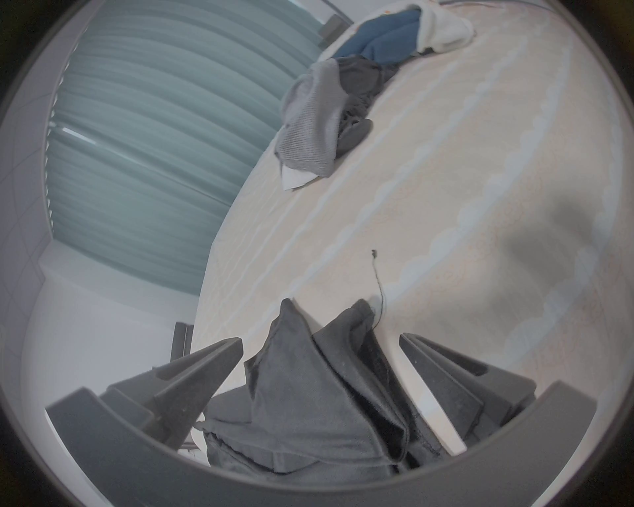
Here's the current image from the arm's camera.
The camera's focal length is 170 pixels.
1. Find the distance between the surface at (450,327) and the camera. Answer in m. Tell me briefly.
About 0.082 m from the camera.
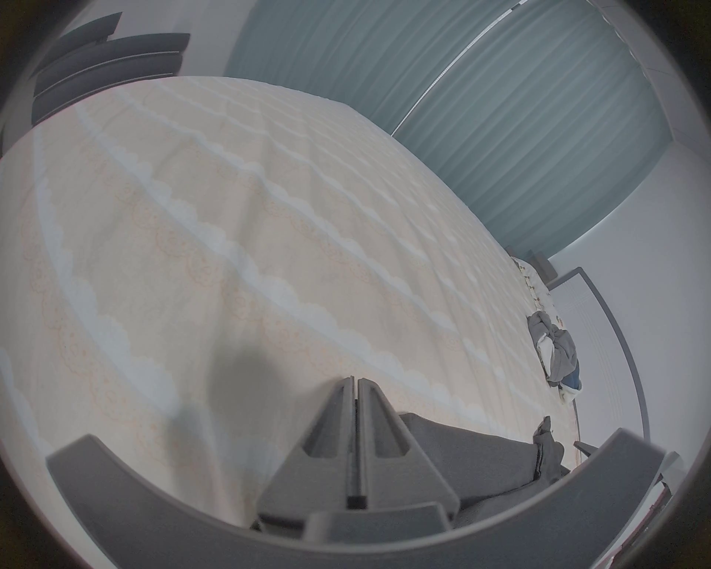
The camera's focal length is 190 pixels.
2. Find the distance between the surface at (212,146) and the camera. Answer in m. Tell me briefly.
About 0.133 m from the camera.
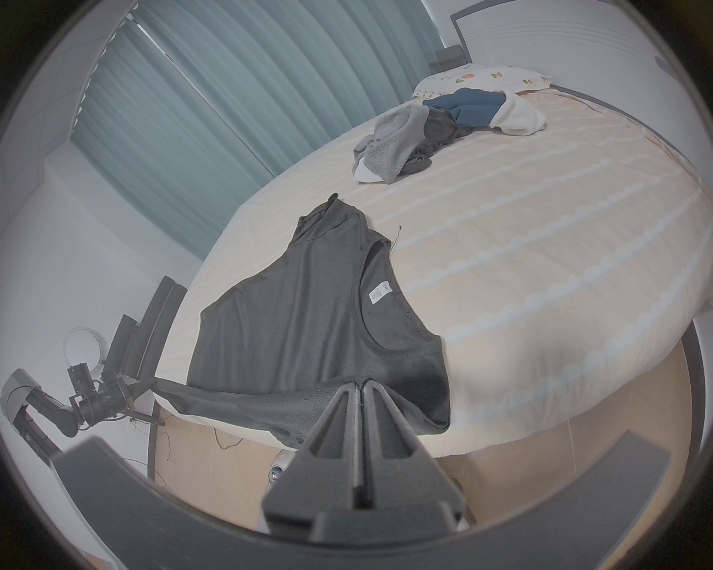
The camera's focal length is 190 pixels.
3. Find the distance between the surface at (182,271) and the camera. Answer in m. Tell me briefly.
About 1.956 m from the camera.
